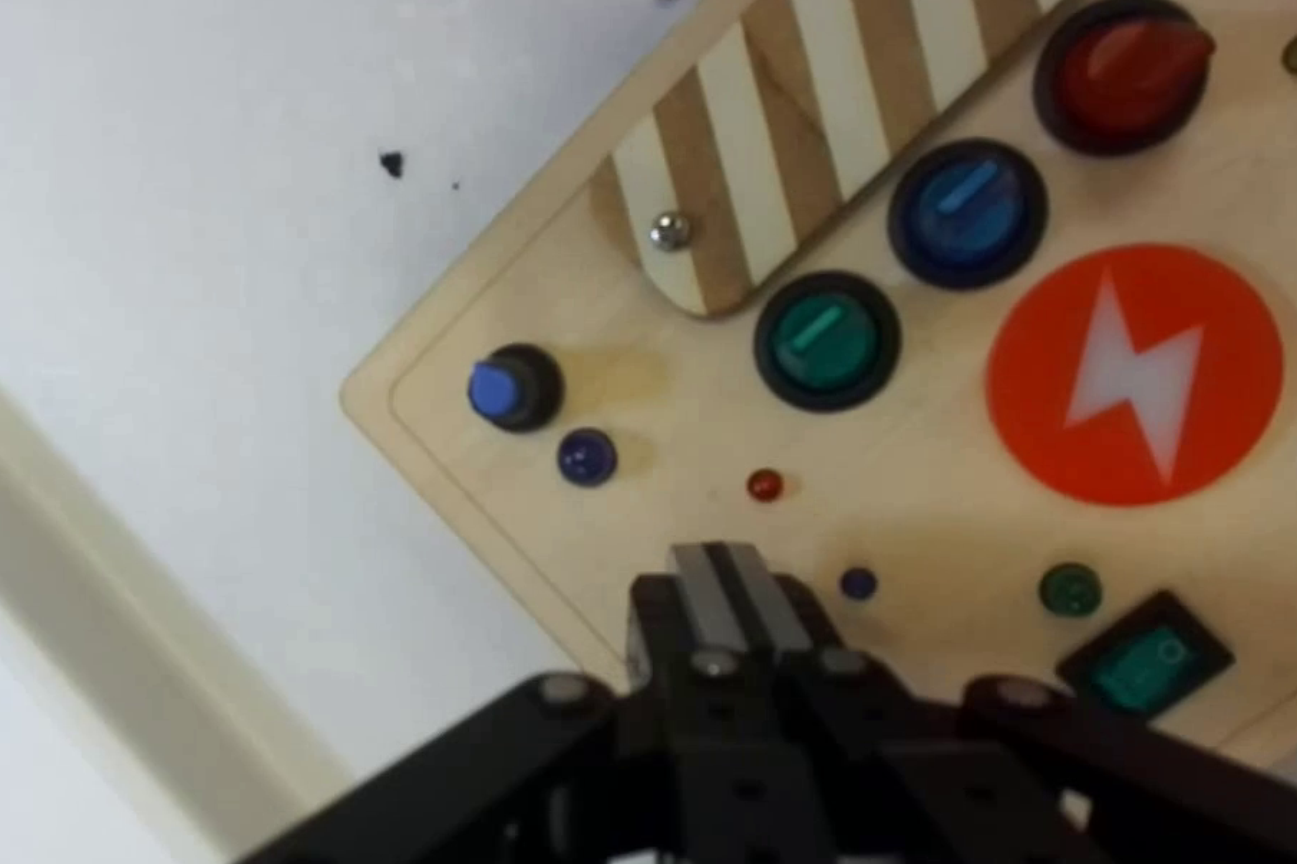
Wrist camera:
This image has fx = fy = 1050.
Suppose the frame gets spun around a half turn. Would the white lightning bolt at pixel (1142, 378) then be to the left or right of the green knob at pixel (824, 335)?
a) right
b) left
b
If a scanner swept across the photo starting from its right edge, which would it reach first, the green knob or the small red button at pixel (1137, 66)?
a) the green knob
b) the small red button
b
If you faced the camera, which of your ears, left or right, would be nearer to the small red button at pixel (1137, 66)?
a) left
b) right
a
With a gradient filter shading the upper part of the frame, which of the green knob or the small red button at pixel (1137, 66) receives heavier shading?
a) the small red button
b) the green knob
a
